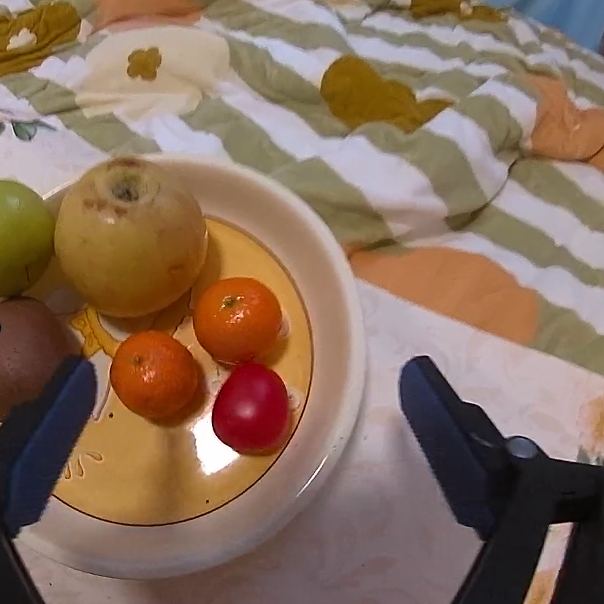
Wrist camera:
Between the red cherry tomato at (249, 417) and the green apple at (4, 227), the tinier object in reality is the red cherry tomato.
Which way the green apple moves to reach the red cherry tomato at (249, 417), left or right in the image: right.
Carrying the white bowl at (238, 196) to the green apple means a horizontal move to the left in the frame.
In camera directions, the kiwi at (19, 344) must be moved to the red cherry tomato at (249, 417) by 9.6 cm to the right, 2.3 cm down and 0.5 cm back.
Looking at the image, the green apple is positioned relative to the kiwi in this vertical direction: up.
